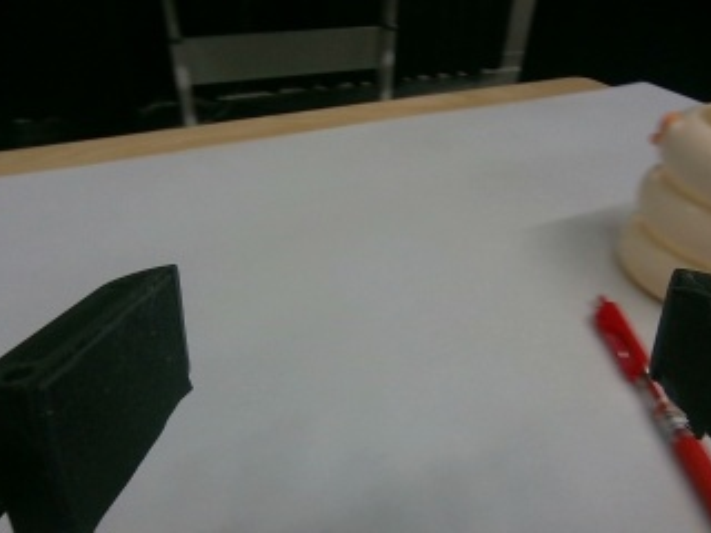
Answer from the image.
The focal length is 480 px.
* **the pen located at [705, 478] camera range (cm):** 19
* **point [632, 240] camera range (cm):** 29
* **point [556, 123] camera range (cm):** 50
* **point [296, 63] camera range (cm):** 175
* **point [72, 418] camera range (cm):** 6
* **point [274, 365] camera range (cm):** 24
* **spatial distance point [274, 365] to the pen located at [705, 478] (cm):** 19
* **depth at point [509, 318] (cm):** 27
